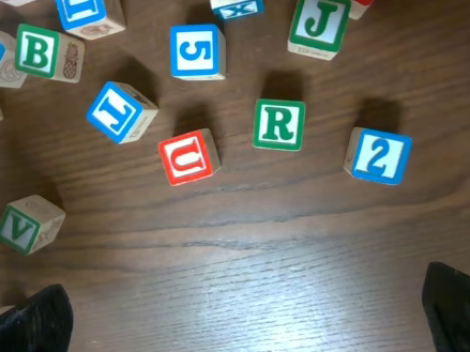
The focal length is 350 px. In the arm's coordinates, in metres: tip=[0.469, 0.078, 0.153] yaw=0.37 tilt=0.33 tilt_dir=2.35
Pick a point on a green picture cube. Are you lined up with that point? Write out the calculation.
Green picture cube: at (278, 113)
Where the gripper would land: (265, 197)
Error right in the image ≈ 0.008 m
Error up in the image ≈ 0.058 m
Image right, in the arm's axes = (cos(yaw), sin(yaw)) = (cos(0.37), sin(0.37)) = (0.932, 0.362)
Image up, in the arm's axes = (-sin(yaw), cos(yaw)) = (-0.362, 0.932)
Move = error right * image right + error up * image up = 0.008 * (0.932, 0.362) + 0.058 * (-0.362, 0.932) = (-0.014, 0.057) m
New position = tip + move = (0.469, 0.078) + (-0.014, 0.057) = (0.455, 0.135) m
Length of the move = sqrt((-0.014)^2 + 0.057^2) = 0.059 m
Lined up (within 0.02 m)? 0.059 >= 0.02, so no
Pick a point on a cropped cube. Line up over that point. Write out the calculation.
Cropped cube: at (198, 40)
Where the gripper would land: (265, 197)
Error right in the image ≈ -0.040 m
Error up in the image ≈ 0.101 m
Image right, in the arm's axes = (cos(yaw), sin(yaw)) = (cos(0.37), sin(0.37)) = (0.932, 0.362)
Image up, in the arm's axes = (-sin(yaw), cos(yaw)) = (-0.362, 0.932)
Move = error right * image right + error up * image up = -0.040 * (0.932, 0.362) + 0.101 * (-0.362, 0.932) = (-0.074, 0.080) m
New position = tip + move = (0.469, 0.078) + (-0.074, 0.080) = (0.395, 0.158) m
Length of the move = sqrt((-0.074)^2 + 0.080^2) = 0.109 m
Lined up before moving (within 0.02 m)? 0.109 >= 0.02, so no
